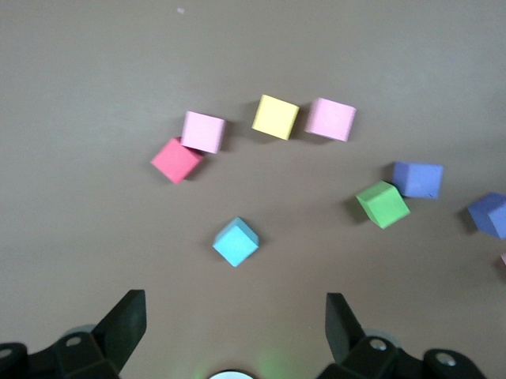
gripper opening for the yellow block seen at (274, 118):
6.5 centimetres
Distance (the yellow block seen at (274, 118), the pink block seen at (330, 118)):
9.8 centimetres
spatial distance the green block seen at (382, 201) to the purple block seen at (202, 130):
34.8 centimetres
width of the purple block seen at (202, 130) in scene:
6.8 centimetres
